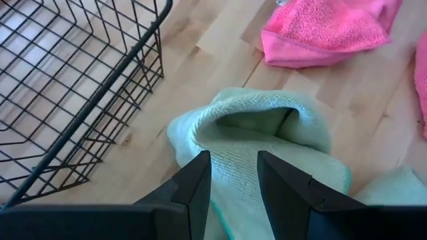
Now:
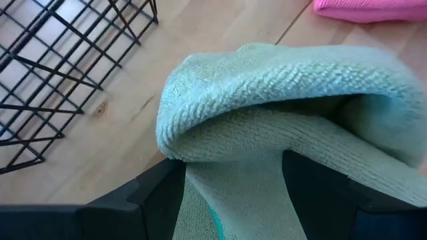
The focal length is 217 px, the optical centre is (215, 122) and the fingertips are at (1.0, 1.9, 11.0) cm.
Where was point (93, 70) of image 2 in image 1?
[120, 112]
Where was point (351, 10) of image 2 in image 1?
[287, 61]
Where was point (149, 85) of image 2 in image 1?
[160, 120]
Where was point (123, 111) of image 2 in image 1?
[143, 139]
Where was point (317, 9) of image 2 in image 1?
[267, 62]
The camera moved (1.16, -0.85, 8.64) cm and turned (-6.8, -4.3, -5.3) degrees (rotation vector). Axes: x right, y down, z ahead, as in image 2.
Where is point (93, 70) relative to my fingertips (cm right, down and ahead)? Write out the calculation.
Match in image 1: (120, 112)
Lens distortion: small
With the camera's turn undone = (120, 112) rotated by (6.8, 4.3, 5.3) degrees = (140, 79)
Shift in x = 140 - 93 = 47 px
Pixels from centre = 140 - 215 = -75 px
Depth = (focal length * move right - pixels from centre * move ahead) / shift = (217 * 1.16 - (-75) * 8.64) / 47 = (251.72 - (-648)) / 47 = 899.72 / 47 = 19.1 cm
Right of the camera: about -10.9 cm
Down from the camera: about -4.6 cm
Offset = (right, down, depth) - fingertips = (-10.9, -4.6, 19.1) - (1.0, 1.9, 11.0) = (-11.9, -6.5, 8.1) cm
Between the fingers? no
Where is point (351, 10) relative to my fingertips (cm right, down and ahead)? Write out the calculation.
Match in image 1: (287, 61)
Lens distortion: small
With the camera's turn undone = (287, 61) rotated by (6.8, 4.3, 5.3) degrees = (316, 38)
Shift in x = 316 - 351 = -35 px
Pixels from centre = 316 - 215 = 101 px
Depth = (focal length * move right - pixels from centre * move ahead) / shift = (217 * 1.16 - 101 * 8.64) / (-35) = (251.72 - 872.64) / (-35) = -620.92 / (-35) = 17.7 cm
Right of the camera: about 11.2 cm
Down from the camera: about -9.3 cm
Offset = (right, down, depth) - fingertips = (11.2, -9.3, 17.7) - (1.0, 1.9, 11.0) = (10.2, -11.2, 6.7) cm
Between the fingers? no
